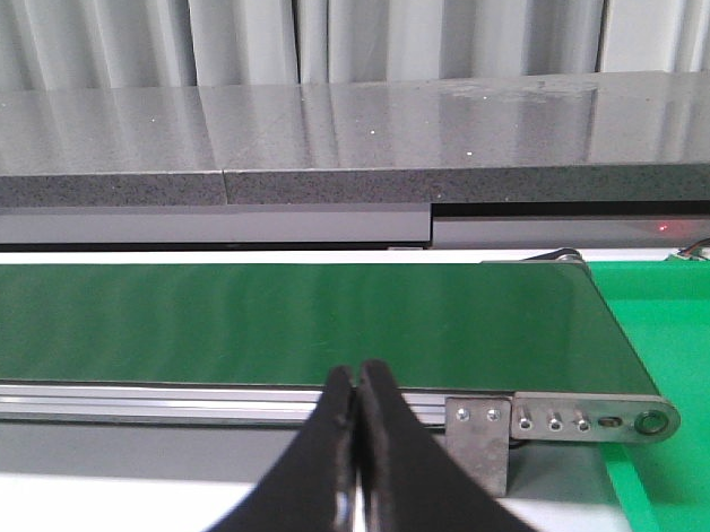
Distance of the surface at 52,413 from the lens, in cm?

In camera coordinates, the surface at 52,413 has a depth of 32.8 cm.

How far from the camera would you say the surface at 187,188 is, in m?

The surface at 187,188 is at a depth of 0.602 m.

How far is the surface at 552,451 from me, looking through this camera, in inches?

The camera is separated from the surface at 552,451 by 13.7 in.

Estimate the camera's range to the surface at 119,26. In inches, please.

The surface at 119,26 is at a depth of 46.0 in.

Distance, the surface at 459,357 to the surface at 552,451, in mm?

The distance separating the surface at 459,357 and the surface at 552,451 is roughly 90 mm.

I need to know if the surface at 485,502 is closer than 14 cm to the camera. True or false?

True

